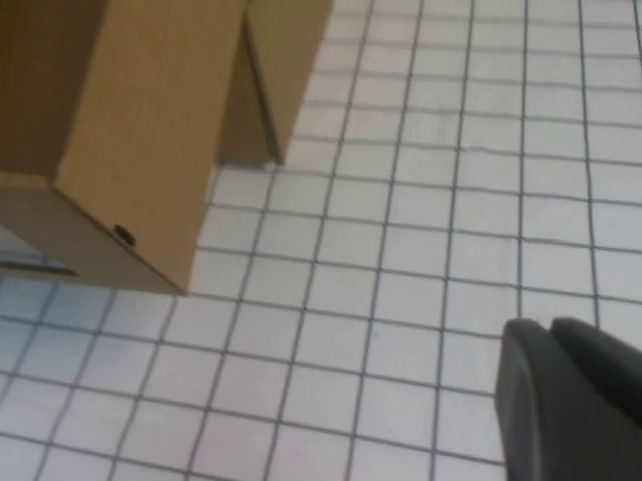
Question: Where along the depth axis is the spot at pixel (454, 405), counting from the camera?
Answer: The camera sees the spot at pixel (454, 405) at a depth of 37.9 cm.

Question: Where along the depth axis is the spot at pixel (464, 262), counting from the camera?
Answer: The camera sees the spot at pixel (464, 262) at a depth of 43.6 cm.

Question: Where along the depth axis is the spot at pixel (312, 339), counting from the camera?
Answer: The camera sees the spot at pixel (312, 339) at a depth of 41.7 cm.

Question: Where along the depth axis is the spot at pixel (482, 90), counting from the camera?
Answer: The camera sees the spot at pixel (482, 90) at a depth of 52.5 cm.

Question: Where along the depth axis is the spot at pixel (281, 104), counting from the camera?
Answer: The camera sees the spot at pixel (281, 104) at a depth of 47.7 cm.

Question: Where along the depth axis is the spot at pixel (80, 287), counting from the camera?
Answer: The camera sees the spot at pixel (80, 287) at a depth of 45.9 cm.

